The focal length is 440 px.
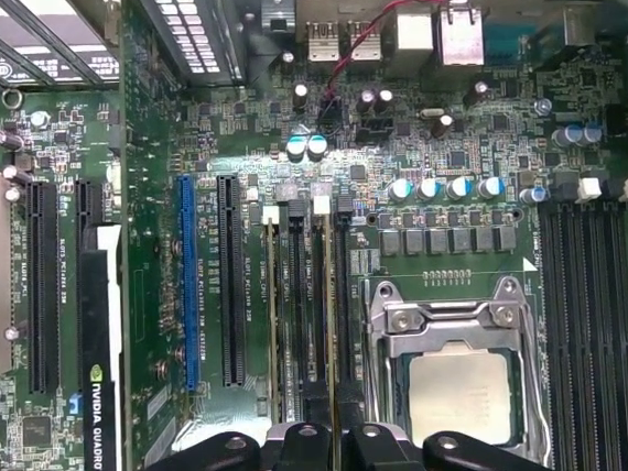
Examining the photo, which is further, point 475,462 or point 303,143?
point 303,143

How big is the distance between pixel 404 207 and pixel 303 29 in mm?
88

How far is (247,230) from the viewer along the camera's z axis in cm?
19.2

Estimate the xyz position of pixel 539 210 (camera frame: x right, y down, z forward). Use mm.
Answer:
(102, -11, 199)

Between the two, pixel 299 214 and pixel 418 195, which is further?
pixel 418 195

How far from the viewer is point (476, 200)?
19.9cm

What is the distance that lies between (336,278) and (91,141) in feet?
0.409

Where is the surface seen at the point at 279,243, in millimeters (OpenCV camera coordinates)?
(-15, 4, 191)

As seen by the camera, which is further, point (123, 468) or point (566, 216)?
point (566, 216)

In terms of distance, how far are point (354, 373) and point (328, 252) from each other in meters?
0.055

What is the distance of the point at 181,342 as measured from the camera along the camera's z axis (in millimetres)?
172

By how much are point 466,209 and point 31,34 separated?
18.4 cm

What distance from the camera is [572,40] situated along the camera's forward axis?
18.0 cm

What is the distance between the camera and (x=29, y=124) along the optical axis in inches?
7.48

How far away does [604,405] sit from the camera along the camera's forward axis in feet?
0.640

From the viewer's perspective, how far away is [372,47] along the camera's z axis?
0.183 metres

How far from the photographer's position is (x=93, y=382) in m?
0.120
